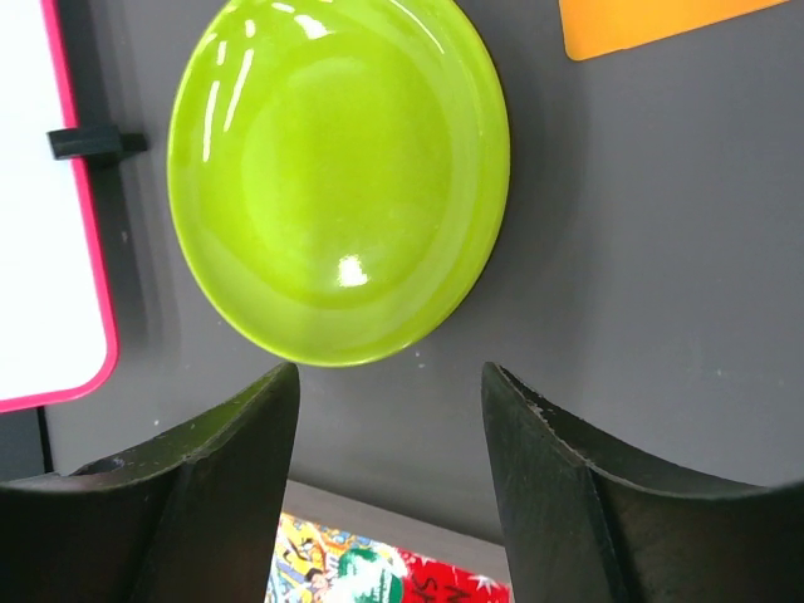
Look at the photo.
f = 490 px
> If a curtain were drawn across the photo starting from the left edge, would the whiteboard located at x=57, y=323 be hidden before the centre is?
yes
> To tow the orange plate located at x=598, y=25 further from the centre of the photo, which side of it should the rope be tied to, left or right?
right
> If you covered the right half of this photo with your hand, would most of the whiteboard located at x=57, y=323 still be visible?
yes
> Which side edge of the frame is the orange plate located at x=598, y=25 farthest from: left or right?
left
